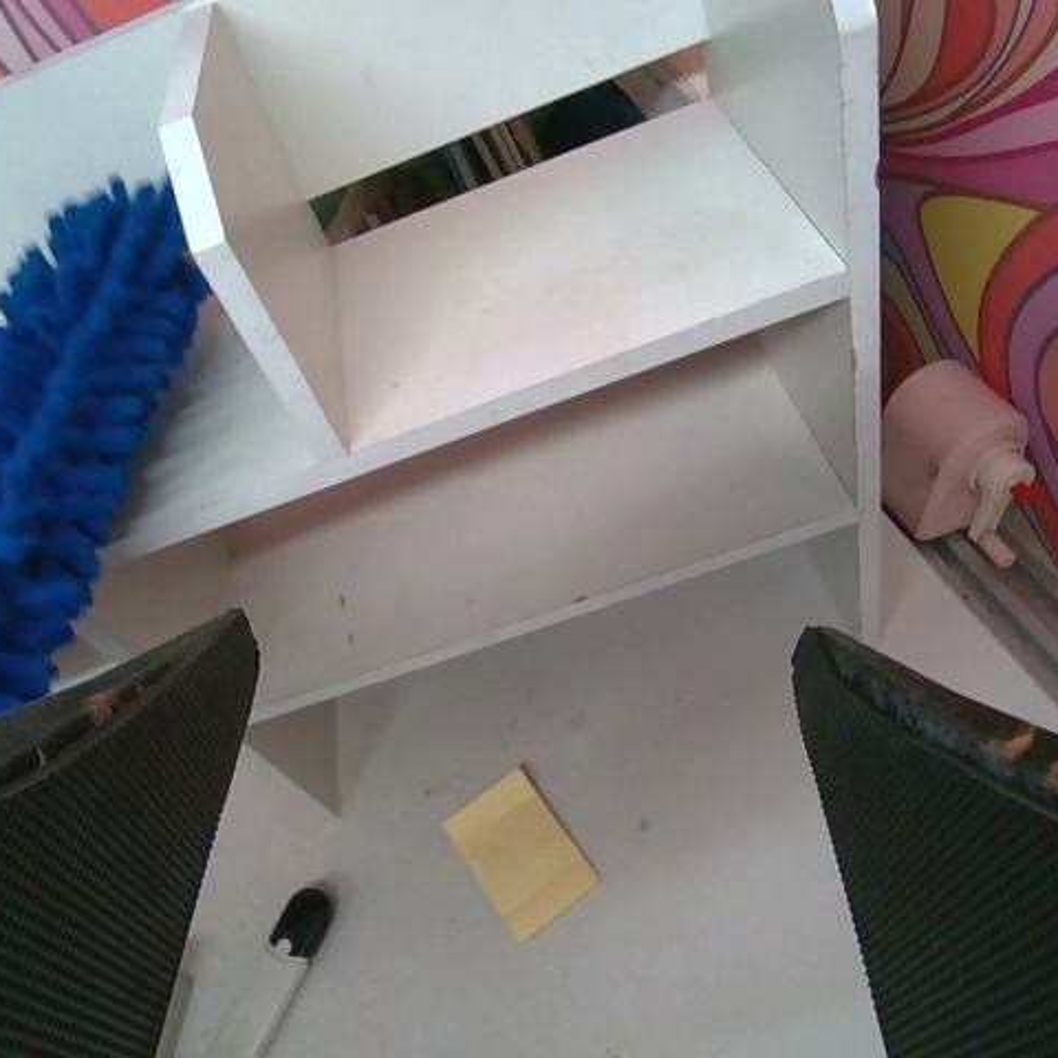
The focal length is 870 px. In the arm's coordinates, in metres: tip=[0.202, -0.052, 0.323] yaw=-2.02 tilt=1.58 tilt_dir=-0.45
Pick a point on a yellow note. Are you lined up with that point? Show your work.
Yellow note: pixel (521, 854)
Where the gripper would land if it went straight down: (749, 1027)
Offset right in the picture ~ -0.104 m
Offset up in the picture ~ 0.085 m
Picture right, in the arm's axes = (cos(yaw), sin(yaw)) = (cos(-2.02), sin(-2.02)) = (-0.434, -0.901)
Picture up, in the arm's axes = (-sin(yaw), cos(yaw)) = (0.901, -0.434)
Move = offset right * picture right + offset up * picture up = -0.104 * (-0.434, -0.901) + 0.085 * (0.901, -0.434) = (0.122, 0.057) m
New position = tip + move = (0.202, -0.052) + (0.122, 0.057) = (0.324, 0.005) m
Length of the move = sqrt(0.122**2 + 0.057**2) = 0.135 m
Lined up (within 0.02 m)? 0.135 >= 0.02, so no
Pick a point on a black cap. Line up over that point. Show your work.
Black cap: pixel (303, 920)
Where the gripper would land if it went straight down: (749, 1027)
Offset right in the picture ~ -0.221 m
Offset up in the picture ~ 0.057 m
Picture right, in the arm's axes = (cos(yaw), sin(yaw)) = (cos(-2.02), sin(-2.02)) = (-0.434, -0.901)
Picture up, in the arm's axes = (-sin(yaw), cos(yaw)) = (0.901, -0.434)
Move = offset right * picture right + offset up * picture up = -0.221 * (-0.434, -0.901) + 0.057 * (0.901, -0.434) = (0.147, 0.174) m
New position = tip + move = (0.202, -0.052) + (0.147, 0.174) = (0.349, 0.122) m
Length of the move = sqrt(0.147**2 + 0.174**2) = 0.228 m
Already lined up (within 0.02 m)? 0.228 >= 0.02, so no
